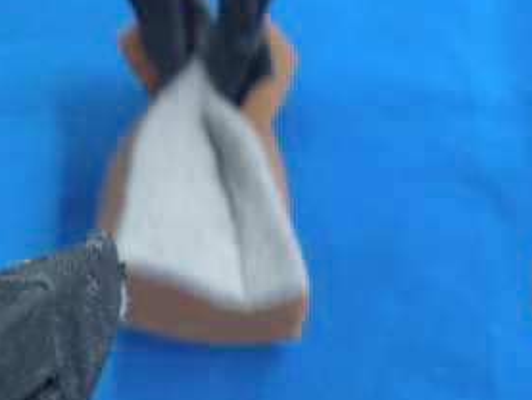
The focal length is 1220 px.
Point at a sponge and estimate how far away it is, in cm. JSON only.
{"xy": [193, 208], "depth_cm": 28.5}
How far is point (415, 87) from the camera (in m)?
0.37
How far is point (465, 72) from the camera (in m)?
0.38
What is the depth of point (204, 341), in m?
0.31
